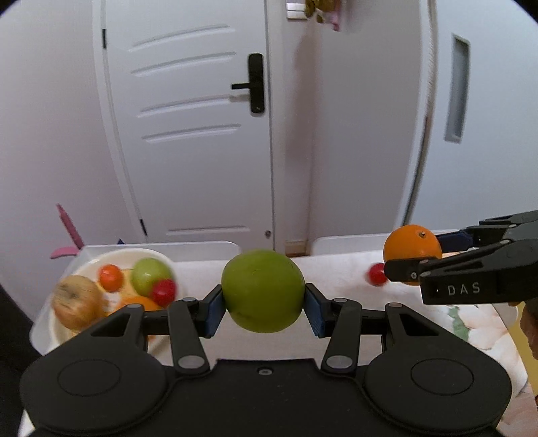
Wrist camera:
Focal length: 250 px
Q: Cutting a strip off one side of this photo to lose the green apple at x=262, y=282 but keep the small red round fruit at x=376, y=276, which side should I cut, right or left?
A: left
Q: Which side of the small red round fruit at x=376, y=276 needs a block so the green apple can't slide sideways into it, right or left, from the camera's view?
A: left
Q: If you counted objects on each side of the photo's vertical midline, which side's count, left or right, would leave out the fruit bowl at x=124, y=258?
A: right
